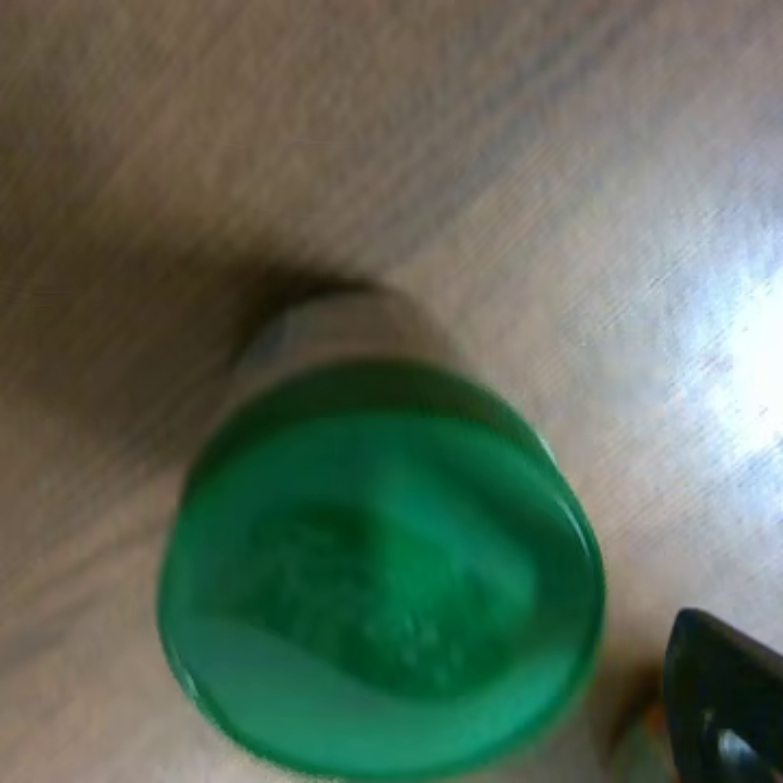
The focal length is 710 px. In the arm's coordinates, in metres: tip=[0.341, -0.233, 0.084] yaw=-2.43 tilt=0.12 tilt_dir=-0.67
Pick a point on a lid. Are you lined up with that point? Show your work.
Lid: pixel (377, 570)
Where the gripper would land: (308, 623)
Offset right in the picture ≈ 0.009 m
Offset up in the picture ≈ 0.009 m
Picture right, in the arm's axes = (cos(yaw), sin(yaw)) = (cos(-2.43), sin(-2.43)) = (-0.757, -0.653)
Picture up, in the arm's axes = (-sin(yaw), cos(yaw)) = (0.653, -0.757)
Move = offset right × picture right + offset up × picture up = 0.009 × (-0.757, -0.653) + 0.009 × (0.653, -0.757) = (-0.001, -0.013) m
Target = tip + move = (0.341, -0.233) + (-0.001, -0.013) = (0.340, -0.246) m
Distance to move = √((-0.001)² + (-0.013)²) = 0.013 m
Lined up (within 0.02 m)? 0.013 < 0.02, so yes
